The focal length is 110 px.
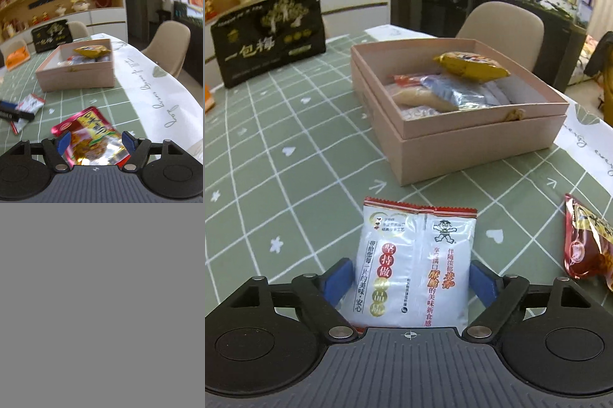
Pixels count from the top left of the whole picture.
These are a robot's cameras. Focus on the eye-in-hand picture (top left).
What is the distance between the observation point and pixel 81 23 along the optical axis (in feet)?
2.684

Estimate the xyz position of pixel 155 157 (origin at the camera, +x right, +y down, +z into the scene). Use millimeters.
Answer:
(79, 81, 142)

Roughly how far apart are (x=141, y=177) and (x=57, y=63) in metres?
0.415

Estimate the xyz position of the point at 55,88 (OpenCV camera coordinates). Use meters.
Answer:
(-0.121, -0.036, 0.294)

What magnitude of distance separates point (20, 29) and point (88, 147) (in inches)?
68.37

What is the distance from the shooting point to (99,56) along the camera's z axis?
33.8 centimetres

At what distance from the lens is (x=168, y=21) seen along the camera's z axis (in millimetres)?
706

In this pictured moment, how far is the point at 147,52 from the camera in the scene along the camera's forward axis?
101.4 cm

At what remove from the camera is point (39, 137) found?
0.202 m

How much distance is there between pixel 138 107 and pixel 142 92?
0.049 m

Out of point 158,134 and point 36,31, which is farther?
point 36,31

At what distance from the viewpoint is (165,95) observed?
9.16 inches

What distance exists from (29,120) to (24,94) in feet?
0.441

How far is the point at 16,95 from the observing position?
32.1 cm

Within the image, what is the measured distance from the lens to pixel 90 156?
0.159 meters

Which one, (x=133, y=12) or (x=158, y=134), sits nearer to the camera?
(x=158, y=134)

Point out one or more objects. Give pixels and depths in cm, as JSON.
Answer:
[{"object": "red packet", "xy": [90, 137], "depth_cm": 17.8}]

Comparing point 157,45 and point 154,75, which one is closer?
point 154,75
